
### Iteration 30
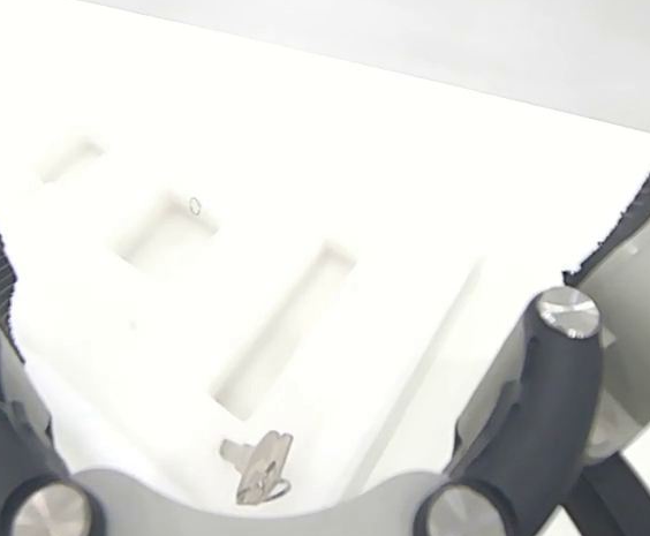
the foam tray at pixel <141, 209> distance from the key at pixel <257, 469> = 153mm
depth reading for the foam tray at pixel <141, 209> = 307mm
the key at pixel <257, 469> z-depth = 234mm

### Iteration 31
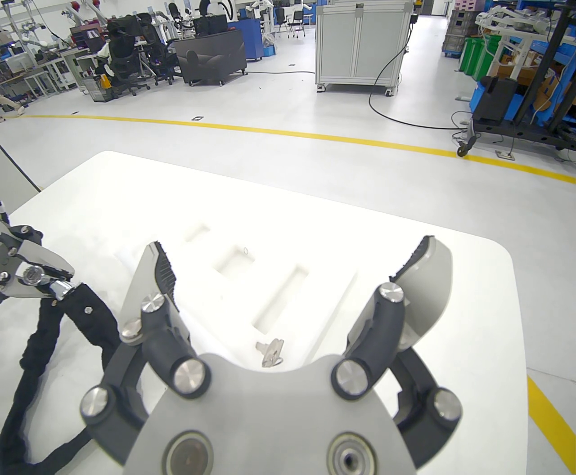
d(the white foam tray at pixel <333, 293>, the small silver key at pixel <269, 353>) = 94mm
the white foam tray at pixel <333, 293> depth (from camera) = 247mm
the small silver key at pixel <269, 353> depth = 216mm

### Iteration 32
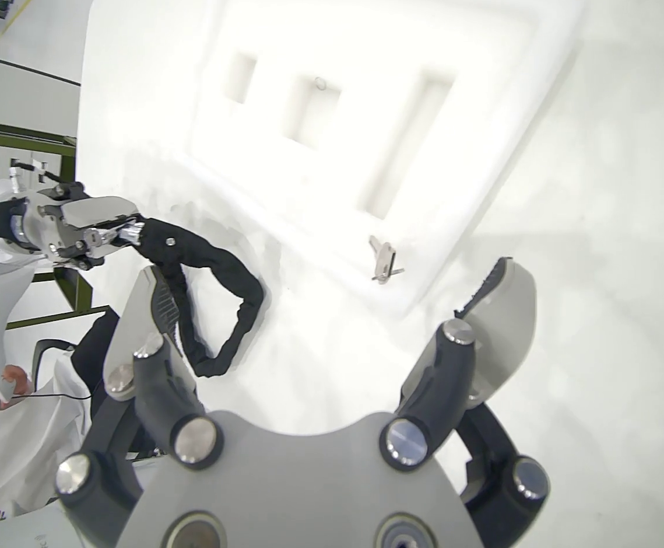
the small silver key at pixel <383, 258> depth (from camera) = 159mm
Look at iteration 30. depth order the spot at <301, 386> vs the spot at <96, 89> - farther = the spot at <96, 89>
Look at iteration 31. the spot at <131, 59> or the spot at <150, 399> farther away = the spot at <131, 59>
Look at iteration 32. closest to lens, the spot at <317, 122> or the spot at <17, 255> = the spot at <317, 122>
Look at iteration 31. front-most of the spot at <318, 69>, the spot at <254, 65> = the spot at <318, 69>
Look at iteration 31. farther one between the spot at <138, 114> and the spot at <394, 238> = the spot at <138, 114>
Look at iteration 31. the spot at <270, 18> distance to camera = 5237mm
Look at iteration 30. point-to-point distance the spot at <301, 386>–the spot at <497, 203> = 162mm
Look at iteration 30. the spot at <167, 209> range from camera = 310mm
